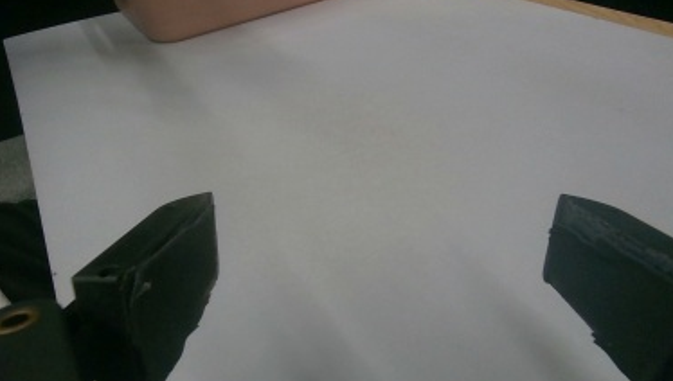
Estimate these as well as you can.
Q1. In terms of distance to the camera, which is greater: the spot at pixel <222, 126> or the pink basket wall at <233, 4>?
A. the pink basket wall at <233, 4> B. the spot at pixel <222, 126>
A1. A. the pink basket wall at <233, 4>

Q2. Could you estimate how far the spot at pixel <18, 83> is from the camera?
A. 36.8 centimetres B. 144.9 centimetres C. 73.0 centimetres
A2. A. 36.8 centimetres

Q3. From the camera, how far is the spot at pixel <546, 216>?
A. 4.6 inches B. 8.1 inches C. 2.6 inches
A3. B. 8.1 inches

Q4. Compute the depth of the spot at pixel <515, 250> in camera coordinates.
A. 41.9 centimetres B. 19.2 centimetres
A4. B. 19.2 centimetres

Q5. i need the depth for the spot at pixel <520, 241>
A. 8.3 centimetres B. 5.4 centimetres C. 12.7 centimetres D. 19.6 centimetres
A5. D. 19.6 centimetres

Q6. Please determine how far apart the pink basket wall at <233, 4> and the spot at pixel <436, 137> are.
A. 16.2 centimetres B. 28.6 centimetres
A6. B. 28.6 centimetres

